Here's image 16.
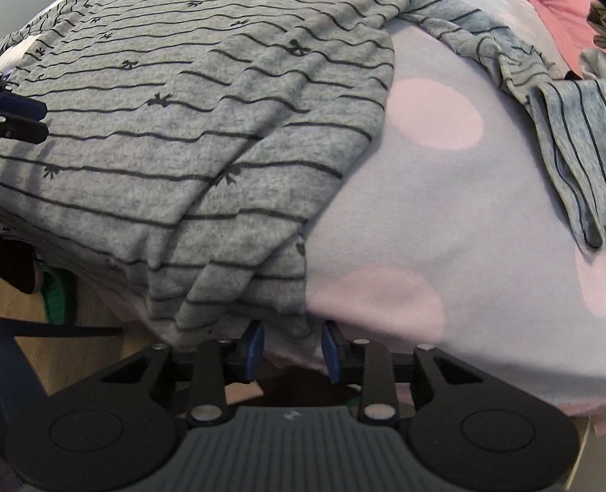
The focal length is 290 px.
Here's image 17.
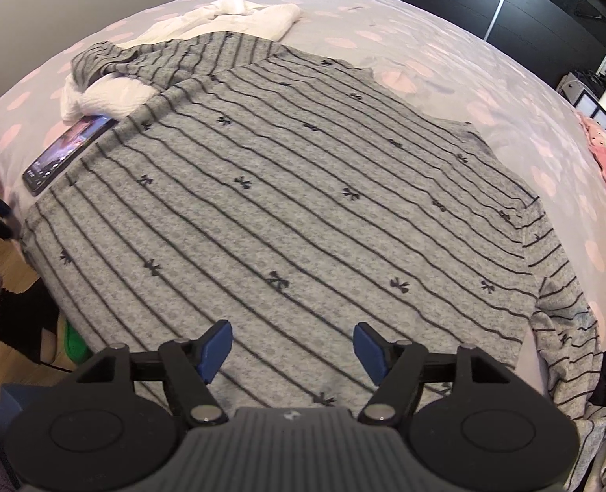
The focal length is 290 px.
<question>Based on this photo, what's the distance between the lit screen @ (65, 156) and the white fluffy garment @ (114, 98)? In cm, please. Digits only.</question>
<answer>10.0</answer>
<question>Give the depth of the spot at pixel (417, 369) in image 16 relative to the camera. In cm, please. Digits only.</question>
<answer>8.0</answer>
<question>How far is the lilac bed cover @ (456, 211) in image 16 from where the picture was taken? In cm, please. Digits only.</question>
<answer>15.0</answer>
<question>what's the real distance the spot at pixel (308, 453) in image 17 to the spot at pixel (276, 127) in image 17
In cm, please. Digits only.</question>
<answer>34.1</answer>
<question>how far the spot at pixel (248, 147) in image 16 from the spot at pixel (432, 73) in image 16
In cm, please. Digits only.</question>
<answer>15.8</answer>
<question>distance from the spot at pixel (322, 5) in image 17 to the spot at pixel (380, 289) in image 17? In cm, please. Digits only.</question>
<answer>93.9</answer>
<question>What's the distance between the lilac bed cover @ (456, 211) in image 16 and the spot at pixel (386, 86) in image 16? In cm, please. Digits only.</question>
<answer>9.5</answer>
